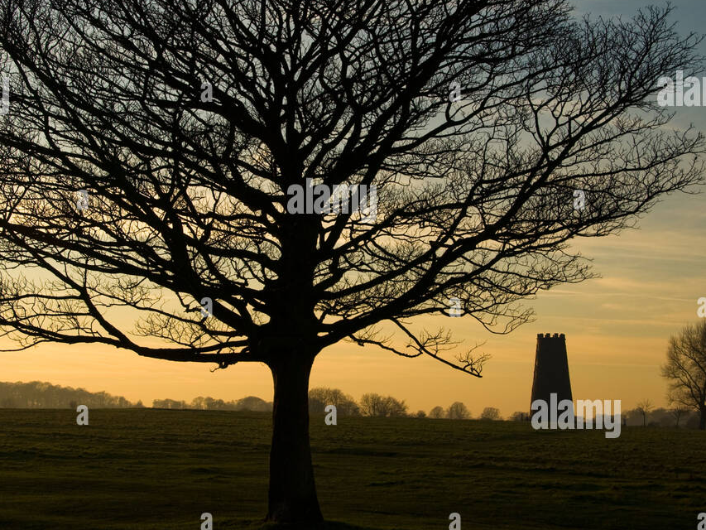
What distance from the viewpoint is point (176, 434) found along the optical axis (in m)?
48.6

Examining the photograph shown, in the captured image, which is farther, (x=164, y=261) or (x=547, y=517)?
(x=547, y=517)

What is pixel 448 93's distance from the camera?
714 inches

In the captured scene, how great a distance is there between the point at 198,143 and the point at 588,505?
69.6 ft

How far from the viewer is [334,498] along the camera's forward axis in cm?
2991

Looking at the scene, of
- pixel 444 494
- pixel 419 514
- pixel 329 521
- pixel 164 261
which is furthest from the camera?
pixel 444 494

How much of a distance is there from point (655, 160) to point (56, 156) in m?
11.6

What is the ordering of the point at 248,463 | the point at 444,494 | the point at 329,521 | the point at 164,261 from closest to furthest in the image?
the point at 164,261, the point at 329,521, the point at 444,494, the point at 248,463

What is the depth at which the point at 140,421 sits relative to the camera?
54536 mm

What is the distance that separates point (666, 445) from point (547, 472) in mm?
14082

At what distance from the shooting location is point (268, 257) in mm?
17782

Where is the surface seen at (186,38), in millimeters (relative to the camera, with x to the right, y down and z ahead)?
(-3152, -4287, 16972)

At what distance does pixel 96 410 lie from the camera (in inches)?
2602

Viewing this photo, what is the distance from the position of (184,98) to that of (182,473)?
21.3 metres

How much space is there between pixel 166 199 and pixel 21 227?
2646mm

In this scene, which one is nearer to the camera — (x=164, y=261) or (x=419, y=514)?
(x=164, y=261)

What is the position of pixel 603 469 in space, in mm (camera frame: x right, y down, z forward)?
(11227, 9131, 41145)

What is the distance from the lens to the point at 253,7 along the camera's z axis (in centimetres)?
1706

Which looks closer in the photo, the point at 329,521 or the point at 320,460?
the point at 329,521

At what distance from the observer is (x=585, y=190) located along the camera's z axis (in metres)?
18.4

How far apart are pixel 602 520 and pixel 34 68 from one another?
2176 centimetres

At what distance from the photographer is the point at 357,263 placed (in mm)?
17873

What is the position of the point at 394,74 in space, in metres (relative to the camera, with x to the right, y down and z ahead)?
(0.80, -3.68, 17.38)
